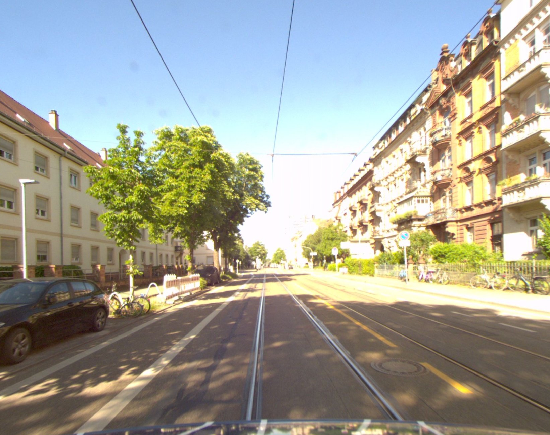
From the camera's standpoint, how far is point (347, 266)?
40737mm

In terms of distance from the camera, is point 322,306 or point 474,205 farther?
point 474,205

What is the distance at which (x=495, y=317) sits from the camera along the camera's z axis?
28.1ft

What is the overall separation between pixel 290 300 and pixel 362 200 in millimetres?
41639

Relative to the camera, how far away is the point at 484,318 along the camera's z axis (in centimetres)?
823

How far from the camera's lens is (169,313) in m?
11.2

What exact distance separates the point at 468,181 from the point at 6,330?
1210 inches

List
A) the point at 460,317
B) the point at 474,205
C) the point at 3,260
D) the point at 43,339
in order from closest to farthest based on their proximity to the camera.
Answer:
the point at 43,339 < the point at 460,317 < the point at 3,260 < the point at 474,205

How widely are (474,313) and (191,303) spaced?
11.4 m

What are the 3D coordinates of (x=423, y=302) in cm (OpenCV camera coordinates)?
(588, 337, 1196)

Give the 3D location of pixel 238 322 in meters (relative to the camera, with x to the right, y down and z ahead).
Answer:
(-1.11, 3.11, 8.67)

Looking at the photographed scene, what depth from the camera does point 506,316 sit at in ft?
28.3

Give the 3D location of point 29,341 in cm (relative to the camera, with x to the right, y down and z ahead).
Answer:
(-451, 225, 515)

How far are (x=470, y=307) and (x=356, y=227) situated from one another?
47.6 metres

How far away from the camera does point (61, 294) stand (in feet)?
21.0

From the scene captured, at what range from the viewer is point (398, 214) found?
33.5m

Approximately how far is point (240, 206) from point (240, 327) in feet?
80.4

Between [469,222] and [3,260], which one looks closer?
[3,260]

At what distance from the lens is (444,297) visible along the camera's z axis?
1405 centimetres

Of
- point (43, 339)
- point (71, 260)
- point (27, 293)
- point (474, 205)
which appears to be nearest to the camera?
point (43, 339)

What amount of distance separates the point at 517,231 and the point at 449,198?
350 inches

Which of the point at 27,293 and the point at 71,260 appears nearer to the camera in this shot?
the point at 27,293

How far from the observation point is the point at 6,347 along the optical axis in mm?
4649
